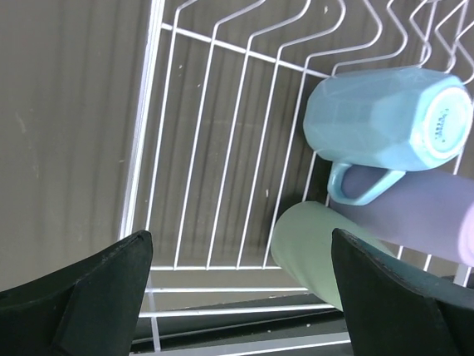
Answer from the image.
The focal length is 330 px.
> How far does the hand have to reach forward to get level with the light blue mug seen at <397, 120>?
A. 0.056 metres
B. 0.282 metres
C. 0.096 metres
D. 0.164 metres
C.
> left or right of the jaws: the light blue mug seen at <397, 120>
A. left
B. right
B.
